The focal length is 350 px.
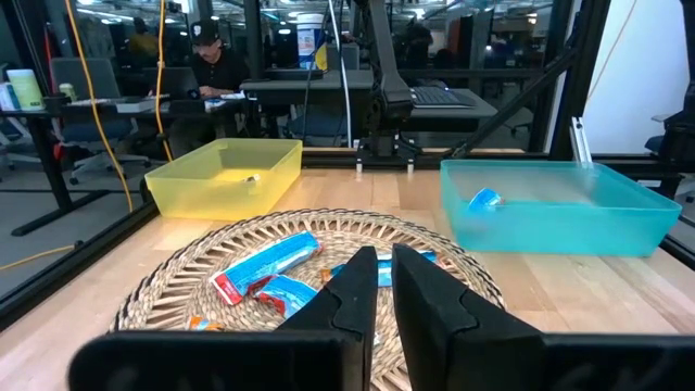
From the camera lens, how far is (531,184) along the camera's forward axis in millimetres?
601

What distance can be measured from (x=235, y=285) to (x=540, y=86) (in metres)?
0.662

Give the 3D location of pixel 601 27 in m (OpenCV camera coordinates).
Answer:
(0.438, -0.299, 0.607)

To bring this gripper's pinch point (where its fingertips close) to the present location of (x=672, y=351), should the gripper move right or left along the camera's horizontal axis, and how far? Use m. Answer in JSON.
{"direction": "right", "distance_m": 0.021}

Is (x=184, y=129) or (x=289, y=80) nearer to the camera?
(x=289, y=80)

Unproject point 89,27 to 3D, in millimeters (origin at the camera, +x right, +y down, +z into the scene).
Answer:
(-2169, -1422, 2889)

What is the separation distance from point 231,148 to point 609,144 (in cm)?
294.6

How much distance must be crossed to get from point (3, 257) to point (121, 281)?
8.360 ft

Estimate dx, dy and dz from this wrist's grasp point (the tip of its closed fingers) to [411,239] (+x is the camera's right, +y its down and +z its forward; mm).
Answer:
(70, 35, 359)

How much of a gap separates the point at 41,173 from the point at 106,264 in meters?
4.230

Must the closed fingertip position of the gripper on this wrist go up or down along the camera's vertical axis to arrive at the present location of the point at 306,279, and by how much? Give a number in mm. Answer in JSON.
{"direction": "down", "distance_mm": 69}

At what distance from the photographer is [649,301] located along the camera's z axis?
1.169ft

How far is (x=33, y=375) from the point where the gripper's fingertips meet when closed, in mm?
339

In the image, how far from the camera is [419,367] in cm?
7.6

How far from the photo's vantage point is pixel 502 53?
3.189 meters

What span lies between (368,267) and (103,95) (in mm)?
3028

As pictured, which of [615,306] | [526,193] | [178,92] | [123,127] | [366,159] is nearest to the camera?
[615,306]

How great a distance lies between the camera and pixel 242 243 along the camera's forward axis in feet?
1.526

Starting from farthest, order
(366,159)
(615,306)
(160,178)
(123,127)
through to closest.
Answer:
(123,127) > (366,159) > (160,178) > (615,306)

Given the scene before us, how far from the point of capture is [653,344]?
3.4cm

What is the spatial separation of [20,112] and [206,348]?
9.167 ft

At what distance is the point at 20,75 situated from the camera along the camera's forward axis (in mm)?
2023

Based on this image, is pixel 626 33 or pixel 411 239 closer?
pixel 411 239

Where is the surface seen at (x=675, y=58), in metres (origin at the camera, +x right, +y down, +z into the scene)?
(2.191, -0.947, 2.346)

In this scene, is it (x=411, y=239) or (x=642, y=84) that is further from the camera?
(x=642, y=84)

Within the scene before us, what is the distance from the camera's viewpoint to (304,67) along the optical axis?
1.282 m

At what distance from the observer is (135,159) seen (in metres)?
3.539
